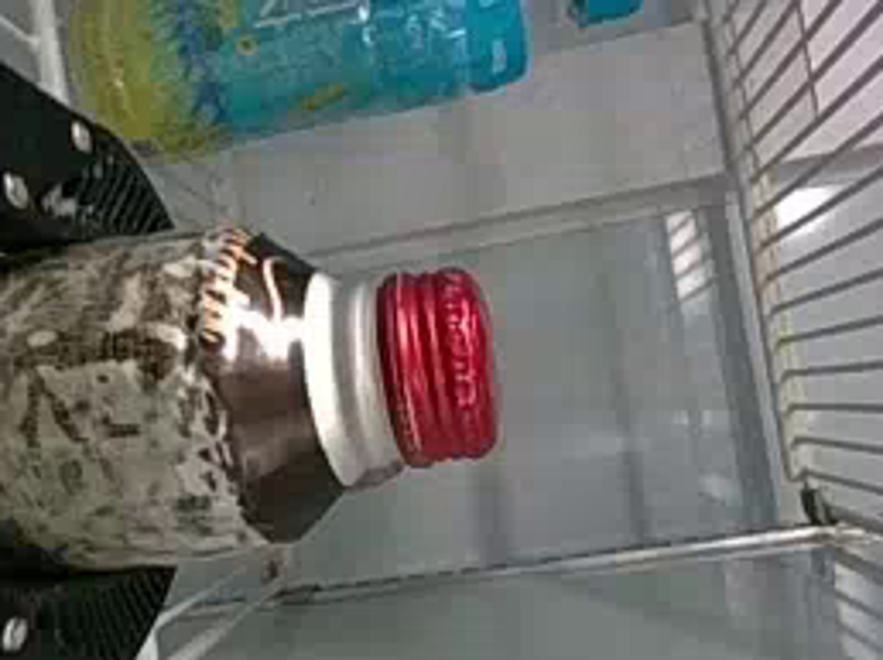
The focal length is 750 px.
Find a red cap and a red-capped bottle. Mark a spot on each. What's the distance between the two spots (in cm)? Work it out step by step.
Red cap: at (439, 367), depth ≈ 13.6 cm
Red-capped bottle: at (104, 405), depth ≈ 13.3 cm
Offset across the image ≈ 6.0 cm
Depth offset = 13.6 - 13.3 = 0.3 cm
Total distance = sqrt(offset across the image^2 + depth offset^2) = sqrt(6.0^2 + 0.3^2) = 6.0 cm
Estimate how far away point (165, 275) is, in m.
0.140
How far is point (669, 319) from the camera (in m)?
0.417
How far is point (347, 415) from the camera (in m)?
0.139
